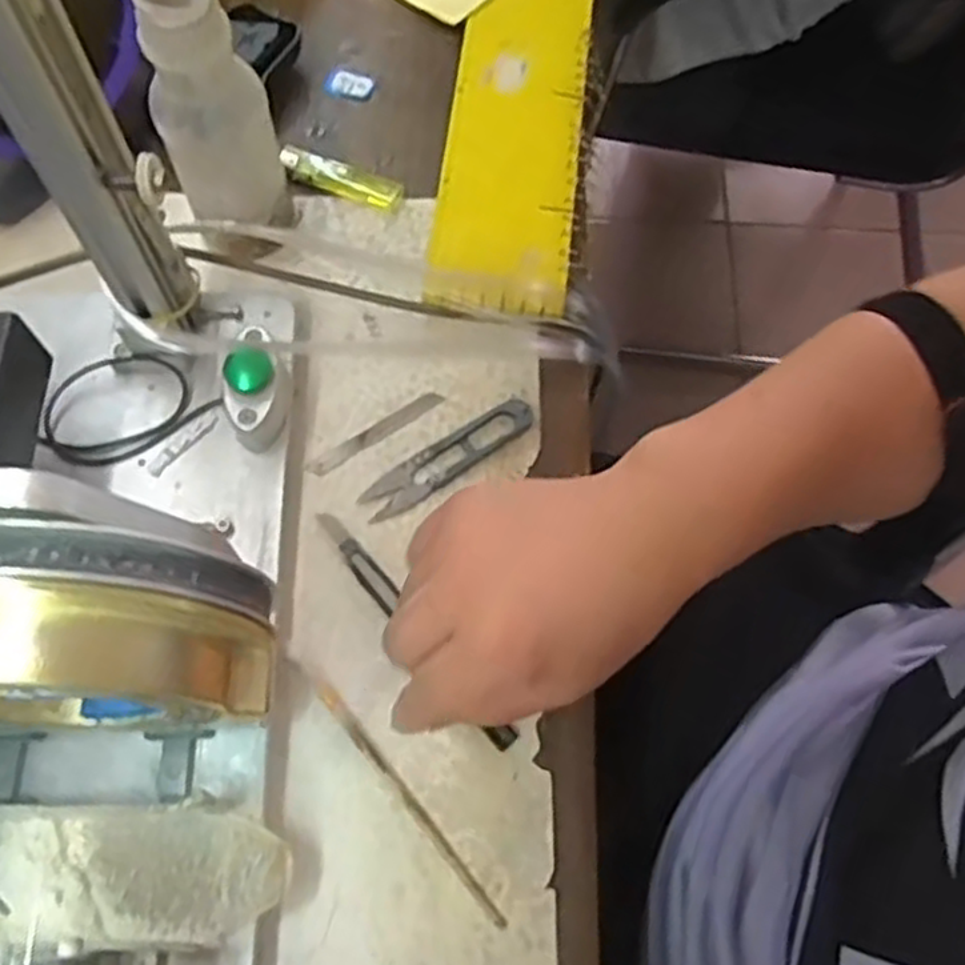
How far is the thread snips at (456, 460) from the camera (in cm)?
46.3
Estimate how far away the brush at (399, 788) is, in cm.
39.9
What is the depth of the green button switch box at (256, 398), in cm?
43.7
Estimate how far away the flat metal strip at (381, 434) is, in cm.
47.2
